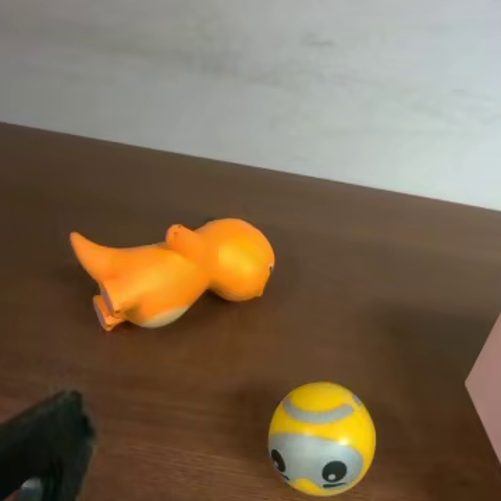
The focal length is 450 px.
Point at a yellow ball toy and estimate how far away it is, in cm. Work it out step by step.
Location: (322, 437)
Opposite edges: (269, 439), (375, 439)
Apparent span = 375 - 269 = 106 px
Physical span ~ 5.7 cm
Depth = focal length * physical span / apparent span = 450 * 5.7 / 106 = 24.2 cm
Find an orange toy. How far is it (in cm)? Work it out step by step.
Location: (155, 277)
Opposite edges: (98, 281), (274, 265)
Apparent span = sqrt((274 - 98)**2 + (281 - 265)**2) = 177 px
Physical span ~ 12.9 cm
Depth = focal length * physical span / apparent span = 450 * 12.9 / 177 = 32.8 cm
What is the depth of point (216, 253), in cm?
33.6
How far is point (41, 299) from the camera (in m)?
0.343
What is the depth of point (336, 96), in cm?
57.3
